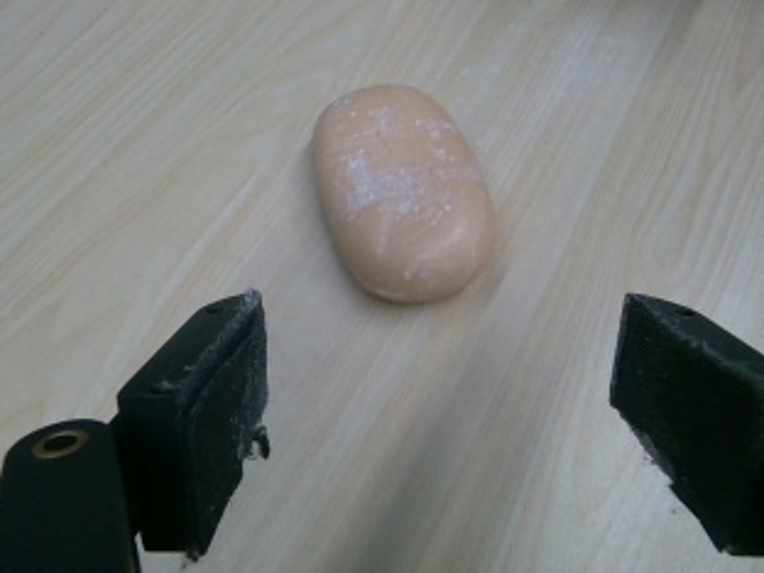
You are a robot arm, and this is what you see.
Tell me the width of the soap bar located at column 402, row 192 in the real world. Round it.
The soap bar located at column 402, row 192: about 5 centimeters.
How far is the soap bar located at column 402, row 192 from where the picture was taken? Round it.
Somewhere near 18 centimeters.
